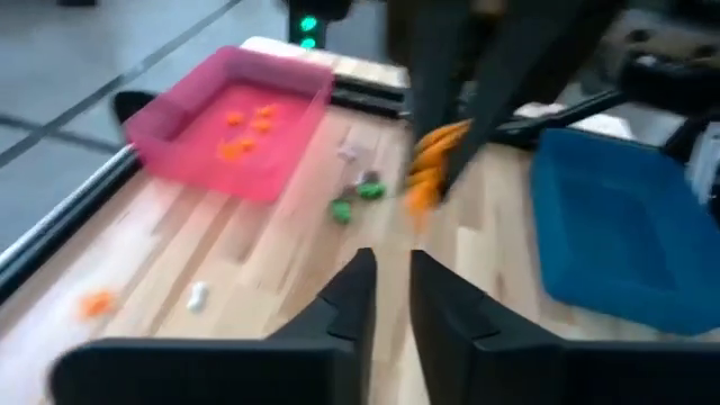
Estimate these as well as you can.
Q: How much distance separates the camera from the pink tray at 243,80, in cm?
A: about 60.9 centimeters
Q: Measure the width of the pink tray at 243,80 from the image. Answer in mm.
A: about 202 millimeters
